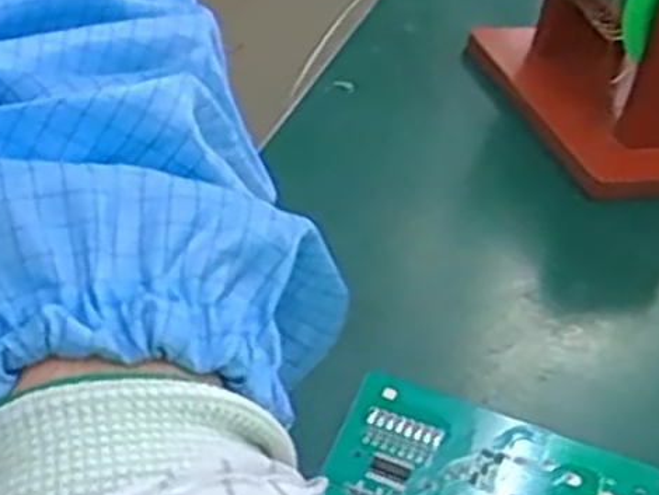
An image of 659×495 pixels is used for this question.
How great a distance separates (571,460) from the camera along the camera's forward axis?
27.5 centimetres

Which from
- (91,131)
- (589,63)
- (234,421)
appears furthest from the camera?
(589,63)

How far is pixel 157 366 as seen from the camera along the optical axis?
181 mm

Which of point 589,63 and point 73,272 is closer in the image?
point 73,272

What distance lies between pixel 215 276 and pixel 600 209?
0.964 ft

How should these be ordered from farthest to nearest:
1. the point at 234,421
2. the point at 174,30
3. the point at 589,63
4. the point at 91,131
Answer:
the point at 589,63 > the point at 174,30 > the point at 91,131 > the point at 234,421

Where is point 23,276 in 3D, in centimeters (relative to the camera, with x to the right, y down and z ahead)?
(-5.3, 0.5, 18.5)

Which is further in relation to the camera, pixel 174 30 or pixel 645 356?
pixel 645 356

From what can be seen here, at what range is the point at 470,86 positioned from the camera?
1.696ft

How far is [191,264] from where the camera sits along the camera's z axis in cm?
19.4

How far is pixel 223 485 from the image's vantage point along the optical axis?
6.57 inches

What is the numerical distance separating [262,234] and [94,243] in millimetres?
32

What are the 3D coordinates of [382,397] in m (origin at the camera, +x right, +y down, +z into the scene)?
(0.014, 0.040, 0.286)

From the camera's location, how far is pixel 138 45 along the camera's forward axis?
0.261 metres

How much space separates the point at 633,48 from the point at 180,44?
26.2 centimetres

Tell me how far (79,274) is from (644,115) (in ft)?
1.129

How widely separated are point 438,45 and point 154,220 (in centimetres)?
37.6

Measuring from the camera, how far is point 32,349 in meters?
0.178

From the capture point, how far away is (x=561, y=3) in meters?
0.504

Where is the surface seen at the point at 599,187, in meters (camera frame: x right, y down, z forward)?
(0.114, -0.026, 0.452)

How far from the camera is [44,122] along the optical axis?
21.2cm

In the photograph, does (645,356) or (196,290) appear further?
(645,356)

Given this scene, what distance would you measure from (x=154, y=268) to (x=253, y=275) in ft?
0.064
